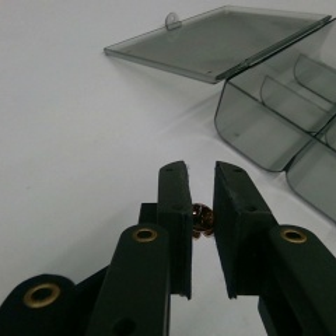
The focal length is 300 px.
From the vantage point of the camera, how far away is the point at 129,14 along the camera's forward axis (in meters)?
0.327

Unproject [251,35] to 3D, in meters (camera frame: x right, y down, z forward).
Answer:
(0.090, -0.142, 0.324)

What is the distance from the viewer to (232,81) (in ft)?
0.647

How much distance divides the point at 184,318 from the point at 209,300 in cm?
1.6

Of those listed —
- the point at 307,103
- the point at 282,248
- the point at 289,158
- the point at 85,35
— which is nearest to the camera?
the point at 282,248

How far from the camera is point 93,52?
272 mm

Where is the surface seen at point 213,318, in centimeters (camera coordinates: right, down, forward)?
(2.2, 7.2, 14.4)

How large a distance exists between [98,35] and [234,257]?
0.275 meters

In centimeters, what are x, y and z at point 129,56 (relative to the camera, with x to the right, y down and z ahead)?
(-3.2, -9.4, 25.7)

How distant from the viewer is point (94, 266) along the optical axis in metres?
0.153

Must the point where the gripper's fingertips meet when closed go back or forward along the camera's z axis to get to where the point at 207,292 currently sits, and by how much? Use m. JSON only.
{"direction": "forward", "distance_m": 0.039}

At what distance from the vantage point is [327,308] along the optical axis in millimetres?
49

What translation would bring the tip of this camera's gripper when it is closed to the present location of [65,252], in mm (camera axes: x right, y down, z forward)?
(-64, 35, 42)

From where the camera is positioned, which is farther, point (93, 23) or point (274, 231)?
point (93, 23)

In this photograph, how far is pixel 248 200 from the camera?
80 mm

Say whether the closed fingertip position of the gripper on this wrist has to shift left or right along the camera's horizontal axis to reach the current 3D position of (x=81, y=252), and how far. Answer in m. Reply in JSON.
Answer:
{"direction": "left", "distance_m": 0.056}

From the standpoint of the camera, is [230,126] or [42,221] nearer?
[42,221]

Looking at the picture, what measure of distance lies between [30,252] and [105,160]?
0.071 meters

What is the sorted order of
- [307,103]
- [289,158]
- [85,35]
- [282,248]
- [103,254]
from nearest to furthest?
[282,248] → [103,254] → [289,158] → [307,103] → [85,35]

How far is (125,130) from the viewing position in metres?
0.215

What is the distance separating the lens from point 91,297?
62 millimetres

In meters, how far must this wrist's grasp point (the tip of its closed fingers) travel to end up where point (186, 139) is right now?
0.109

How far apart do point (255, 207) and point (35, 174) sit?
14.7cm

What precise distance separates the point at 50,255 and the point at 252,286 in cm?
11.2

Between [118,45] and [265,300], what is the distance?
0.876 ft

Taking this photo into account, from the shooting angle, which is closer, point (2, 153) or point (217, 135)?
point (2, 153)

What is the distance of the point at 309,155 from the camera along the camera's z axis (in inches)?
6.84
